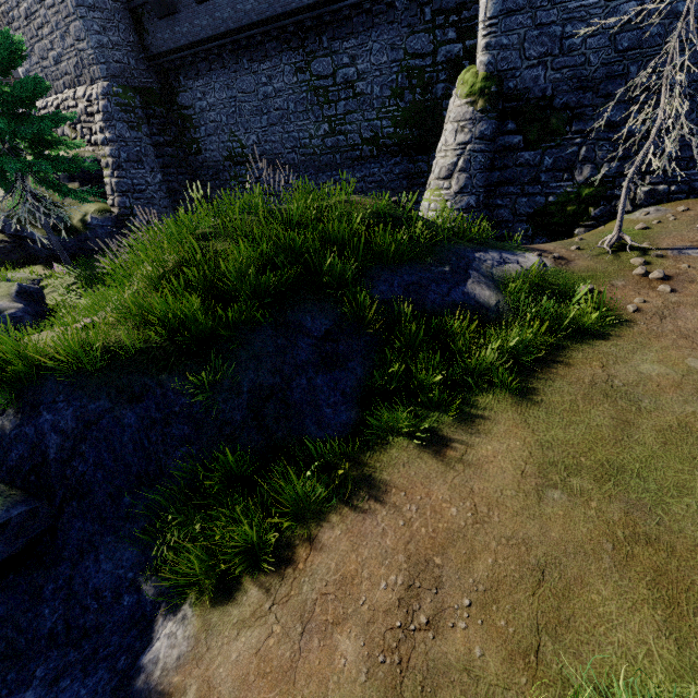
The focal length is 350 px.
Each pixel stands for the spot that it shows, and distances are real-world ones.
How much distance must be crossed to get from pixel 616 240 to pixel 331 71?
51.4 ft

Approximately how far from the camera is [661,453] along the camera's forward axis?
4844mm

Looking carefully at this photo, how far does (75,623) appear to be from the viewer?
4660mm

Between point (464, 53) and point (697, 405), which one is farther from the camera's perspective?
point (464, 53)

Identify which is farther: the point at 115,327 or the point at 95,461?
the point at 115,327

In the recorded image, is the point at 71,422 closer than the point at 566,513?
No

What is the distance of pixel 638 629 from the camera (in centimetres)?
349

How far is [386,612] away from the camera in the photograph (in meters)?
4.07

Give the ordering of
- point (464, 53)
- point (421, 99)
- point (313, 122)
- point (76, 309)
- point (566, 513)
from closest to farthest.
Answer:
1. point (566, 513)
2. point (76, 309)
3. point (464, 53)
4. point (421, 99)
5. point (313, 122)

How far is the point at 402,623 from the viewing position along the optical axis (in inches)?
156

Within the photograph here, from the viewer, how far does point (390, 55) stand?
15922 millimetres

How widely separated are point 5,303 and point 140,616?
36.0ft

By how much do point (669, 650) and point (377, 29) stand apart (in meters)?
21.2

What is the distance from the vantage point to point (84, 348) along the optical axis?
18.5 ft

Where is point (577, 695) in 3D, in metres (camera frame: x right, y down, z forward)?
(2.09, 3.17, 3.19)

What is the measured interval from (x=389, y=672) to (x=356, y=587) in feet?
2.81

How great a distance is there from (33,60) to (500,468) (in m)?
34.0

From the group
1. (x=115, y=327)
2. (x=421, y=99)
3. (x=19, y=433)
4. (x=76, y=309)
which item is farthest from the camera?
(x=421, y=99)

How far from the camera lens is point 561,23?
427 inches

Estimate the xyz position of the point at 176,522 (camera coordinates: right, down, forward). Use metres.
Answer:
(-2.56, 2.58, 5.17)

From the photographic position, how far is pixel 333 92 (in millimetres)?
17766

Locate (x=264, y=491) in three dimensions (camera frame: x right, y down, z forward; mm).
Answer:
(-1344, 2264, 5551)

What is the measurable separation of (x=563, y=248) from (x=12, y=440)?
12864 mm
